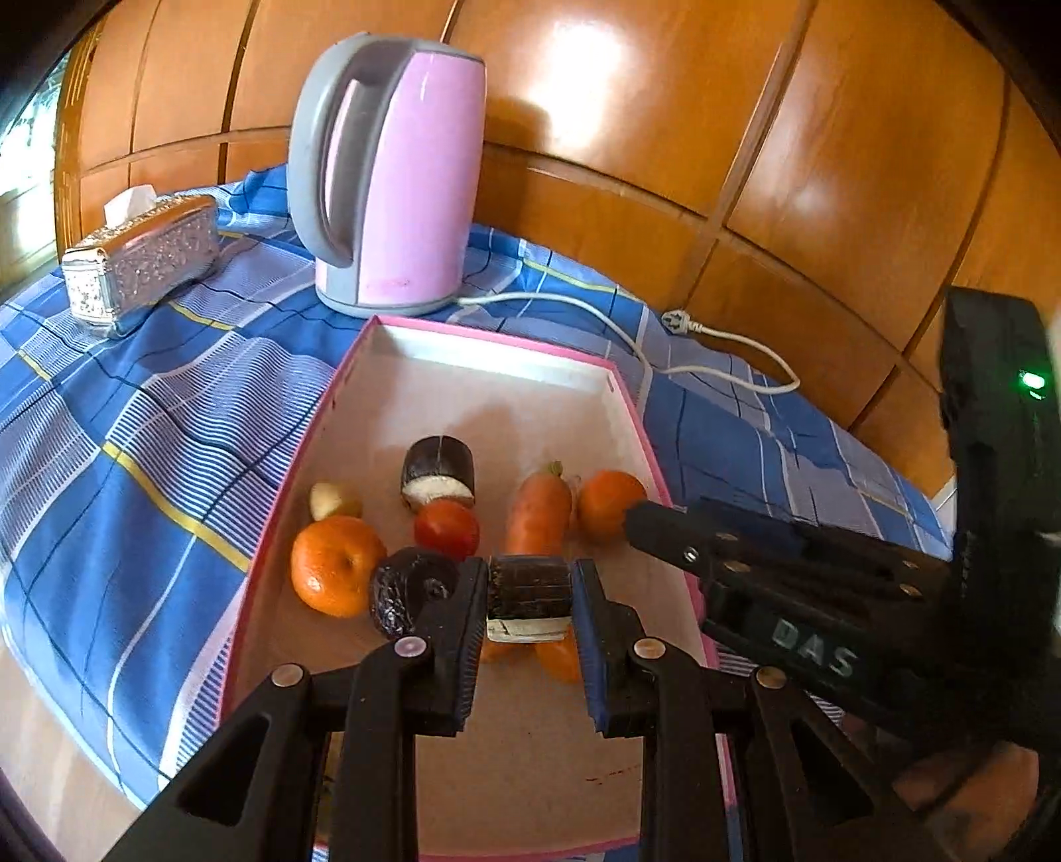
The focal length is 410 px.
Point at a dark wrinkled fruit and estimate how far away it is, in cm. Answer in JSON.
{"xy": [408, 586], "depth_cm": 13.3}
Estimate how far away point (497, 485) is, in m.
0.224
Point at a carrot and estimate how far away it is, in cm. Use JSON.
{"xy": [541, 507], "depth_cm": 18.6}
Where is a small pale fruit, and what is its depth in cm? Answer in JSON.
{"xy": [334, 500], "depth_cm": 16.1}
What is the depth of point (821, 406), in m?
0.515
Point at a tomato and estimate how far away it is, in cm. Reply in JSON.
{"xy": [447, 526], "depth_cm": 16.9}
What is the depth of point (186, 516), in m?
0.147
